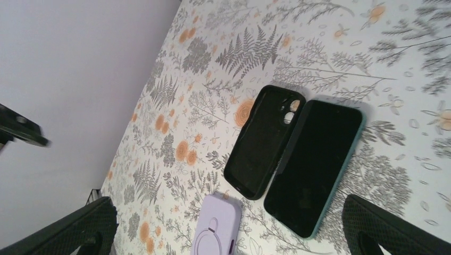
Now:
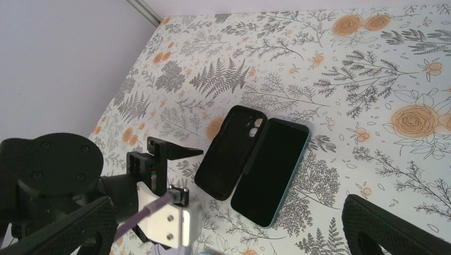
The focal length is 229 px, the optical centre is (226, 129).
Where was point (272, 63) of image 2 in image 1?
[311, 26]
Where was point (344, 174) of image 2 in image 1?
[418, 178]
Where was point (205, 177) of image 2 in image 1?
[234, 171]
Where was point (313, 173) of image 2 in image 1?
[370, 173]
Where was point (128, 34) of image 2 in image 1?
[153, 13]
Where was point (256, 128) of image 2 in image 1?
[292, 112]
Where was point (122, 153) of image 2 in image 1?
[155, 141]
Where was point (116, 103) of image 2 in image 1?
[148, 89]
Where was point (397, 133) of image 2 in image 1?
out of view
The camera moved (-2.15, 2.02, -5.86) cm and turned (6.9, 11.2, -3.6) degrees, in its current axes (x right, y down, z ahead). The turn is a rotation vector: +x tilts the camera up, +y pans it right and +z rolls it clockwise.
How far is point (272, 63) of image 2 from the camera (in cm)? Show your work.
Match in image 1: (311, 26)
Lens distortion: small
With the camera's turn undone = (311, 26) rotated by (-6.9, -11.2, 3.6) degrees = (265, 66)
Shift in x = 265 − 272 = -7 px, too small to triangulate
Estimated depth ≈ 40.2 cm
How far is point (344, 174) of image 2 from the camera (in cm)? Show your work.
Match in image 1: (418, 178)
Lens distortion: small
With the camera's turn undone = (418, 178) rotated by (-6.9, -11.2, 3.6) degrees = (353, 209)
Shift in y = 209 − 174 = 35 px
Pixels from centre = 209 − 129 = 80 px
Depth = (focal length × move down − pixels from centre × move ahead) / shift = (229 × 2.02 − 80 × (-5.86)) / 35 = (462.58 − (-468.8)) / 35 = 931.38 / 35 = 26.6 cm
